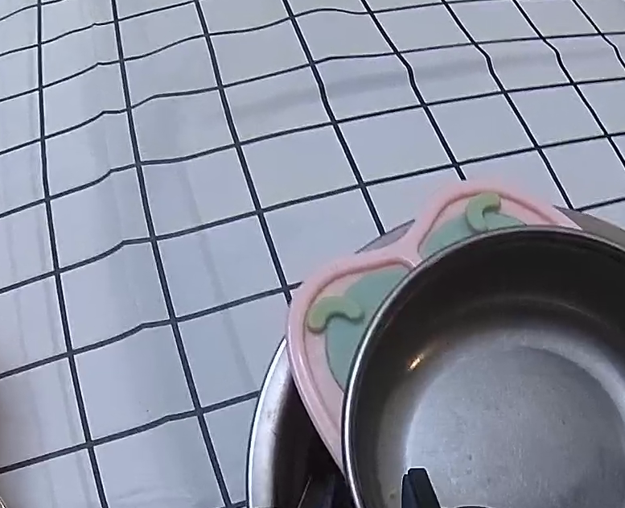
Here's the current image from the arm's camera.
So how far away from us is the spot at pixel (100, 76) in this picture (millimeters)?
The spot at pixel (100, 76) sits about 296mm away.

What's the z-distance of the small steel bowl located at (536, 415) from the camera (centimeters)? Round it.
It's about 17cm away.

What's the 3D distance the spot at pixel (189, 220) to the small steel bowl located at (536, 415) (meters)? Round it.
0.16m

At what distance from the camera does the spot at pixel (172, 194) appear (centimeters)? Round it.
Approximately 26cm.

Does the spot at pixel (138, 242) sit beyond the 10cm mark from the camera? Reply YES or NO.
YES

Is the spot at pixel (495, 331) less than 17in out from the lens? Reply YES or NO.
YES

